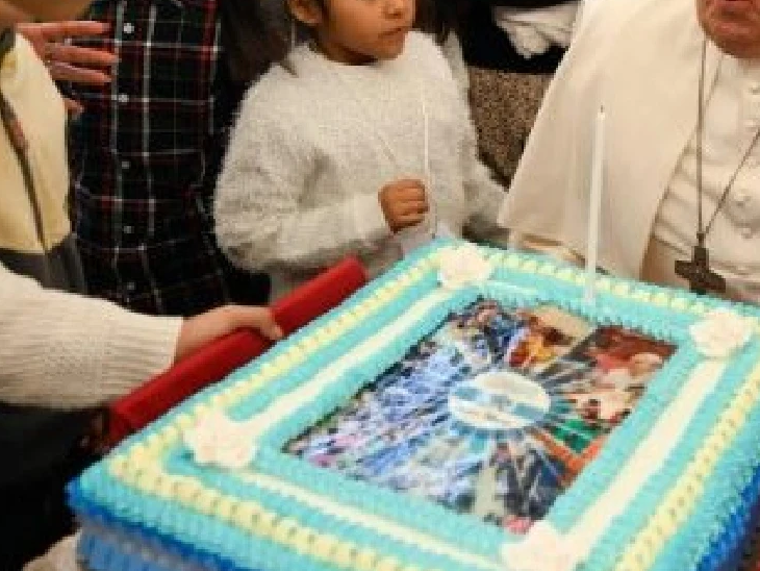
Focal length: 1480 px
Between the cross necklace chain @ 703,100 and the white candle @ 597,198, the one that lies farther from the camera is the cross necklace chain.
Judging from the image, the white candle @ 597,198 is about 0.16 m long.
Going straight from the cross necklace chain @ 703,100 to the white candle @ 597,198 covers 0.57 m.
